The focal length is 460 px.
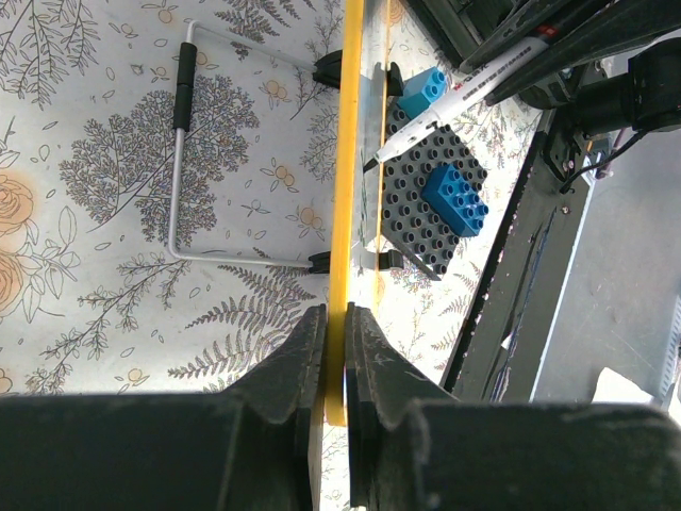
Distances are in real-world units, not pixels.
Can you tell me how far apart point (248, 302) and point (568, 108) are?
0.469 metres

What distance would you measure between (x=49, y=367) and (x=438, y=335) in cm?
30.2

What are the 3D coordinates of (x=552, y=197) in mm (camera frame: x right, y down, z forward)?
(254, -69, 541)

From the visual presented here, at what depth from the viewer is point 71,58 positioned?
25.5 cm

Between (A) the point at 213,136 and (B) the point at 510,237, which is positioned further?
(B) the point at 510,237

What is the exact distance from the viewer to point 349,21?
14.2 cm

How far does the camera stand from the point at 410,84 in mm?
383

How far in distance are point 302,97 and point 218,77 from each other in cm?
6.5

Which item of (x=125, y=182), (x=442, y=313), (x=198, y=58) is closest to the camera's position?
(x=125, y=182)

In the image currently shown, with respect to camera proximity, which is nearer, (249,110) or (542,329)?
(249,110)

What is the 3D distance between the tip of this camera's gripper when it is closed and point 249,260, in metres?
0.173

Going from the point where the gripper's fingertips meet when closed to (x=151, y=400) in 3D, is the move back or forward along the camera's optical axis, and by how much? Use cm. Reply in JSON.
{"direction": "back", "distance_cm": 11.5}

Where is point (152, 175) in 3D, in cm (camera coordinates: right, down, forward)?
(-11.3, -4.8, 27.7)

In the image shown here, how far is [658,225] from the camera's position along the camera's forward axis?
28.72 inches

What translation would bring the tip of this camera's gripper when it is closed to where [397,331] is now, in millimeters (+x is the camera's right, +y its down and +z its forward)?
(48, 45, 240)

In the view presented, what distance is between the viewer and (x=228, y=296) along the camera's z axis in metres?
0.302

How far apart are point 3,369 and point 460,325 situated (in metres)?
0.352

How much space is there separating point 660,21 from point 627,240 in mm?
611

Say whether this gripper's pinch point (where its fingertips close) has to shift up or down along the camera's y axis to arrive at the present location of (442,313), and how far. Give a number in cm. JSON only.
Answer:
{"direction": "down", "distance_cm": 3.3}

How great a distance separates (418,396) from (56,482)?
58mm

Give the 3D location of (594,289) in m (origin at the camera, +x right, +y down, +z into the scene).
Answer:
(0.335, 0.044, 0.593)

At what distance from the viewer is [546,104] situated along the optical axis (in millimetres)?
511

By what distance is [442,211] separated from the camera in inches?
15.87

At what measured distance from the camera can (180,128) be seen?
285mm

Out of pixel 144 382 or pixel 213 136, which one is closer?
pixel 144 382

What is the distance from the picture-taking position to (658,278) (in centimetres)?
72.1

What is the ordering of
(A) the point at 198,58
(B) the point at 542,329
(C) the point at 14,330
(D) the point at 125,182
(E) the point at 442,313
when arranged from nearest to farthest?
(C) the point at 14,330 < (D) the point at 125,182 < (A) the point at 198,58 < (E) the point at 442,313 < (B) the point at 542,329
